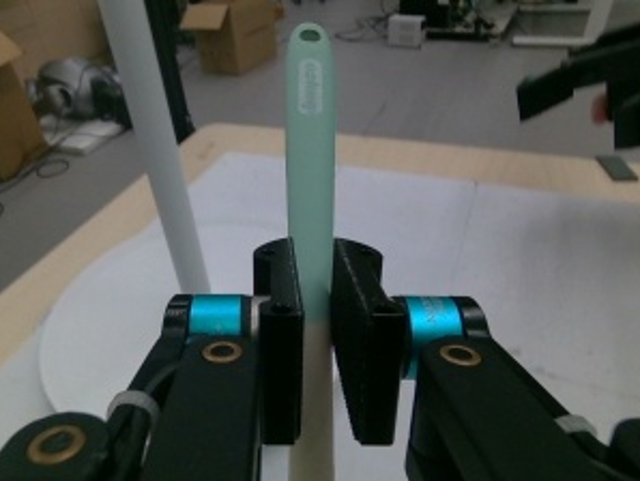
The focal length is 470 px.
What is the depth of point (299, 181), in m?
0.108
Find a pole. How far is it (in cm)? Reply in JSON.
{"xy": [155, 162], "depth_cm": 23.4}
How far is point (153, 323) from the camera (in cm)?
30.0
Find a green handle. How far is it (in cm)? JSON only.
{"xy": [308, 162], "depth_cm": 11.0}
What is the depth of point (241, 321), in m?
0.082
